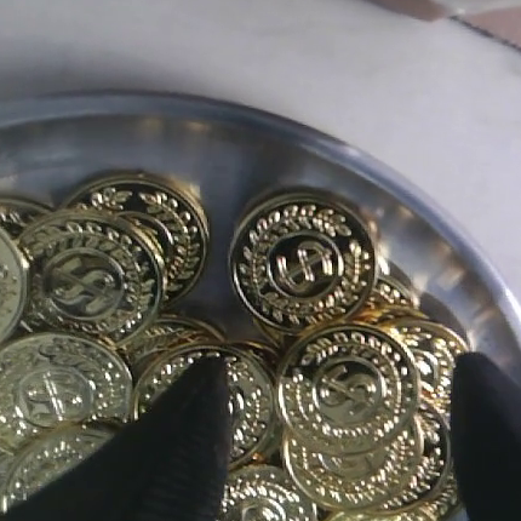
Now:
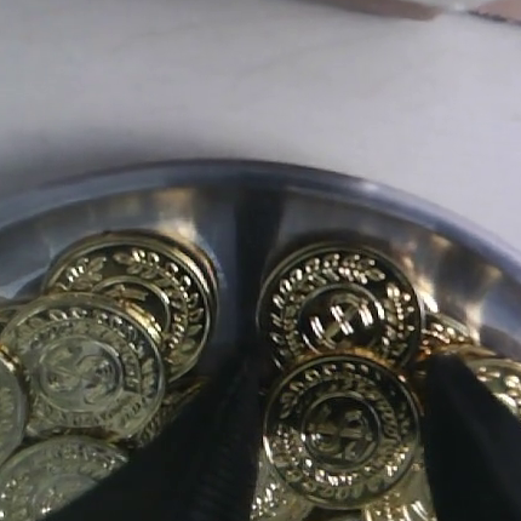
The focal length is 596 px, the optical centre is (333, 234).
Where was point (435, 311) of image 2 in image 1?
[386, 273]
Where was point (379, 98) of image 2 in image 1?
[374, 80]
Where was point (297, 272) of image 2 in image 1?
[276, 214]
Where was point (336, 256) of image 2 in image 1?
[312, 207]
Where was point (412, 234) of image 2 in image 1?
[382, 201]
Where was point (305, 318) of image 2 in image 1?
[274, 256]
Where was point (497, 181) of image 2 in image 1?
[459, 172]
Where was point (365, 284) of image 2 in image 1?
[332, 236]
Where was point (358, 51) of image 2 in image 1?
[363, 35]
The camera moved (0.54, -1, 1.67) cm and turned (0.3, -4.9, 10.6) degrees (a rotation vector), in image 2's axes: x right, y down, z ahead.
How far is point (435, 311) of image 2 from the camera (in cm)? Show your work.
Same point in image 1: (386, 273)
Lens distortion: small
Without the rotation = (386, 273) rotated by (-0.3, 4.9, -10.6) degrees = (444, 261)
Shift in y = 261 - 311 = -50 px
Pixels from centre = 261 - 234 = 27 px
Depth = (focal length × move down - pixels from centre × move ahead) / shift = (596 × (-1) - 27 × 1.67) / (-50) = (-596 - 45.09) / (-50) = -641.09 / (-50) = 12.8 cm
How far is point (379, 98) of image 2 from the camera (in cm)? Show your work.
Same point in image 1: (374, 80)
Lens distortion: small
Without the rotation = (374, 80) rotated by (-0.3, 4.9, -10.6) degrees = (396, 73)
Shift in y = 73 - 98 = -25 px
Pixels from centre = 73 - 234 = -161 px
Depth = (focal length × move down - pixels from centre × move ahead) / shift = (596 × (-1) - (-161) × 1.67) / (-25) = (-596 - (-268.87)) / (-25) = -327.13 / (-25) = 13.1 cm
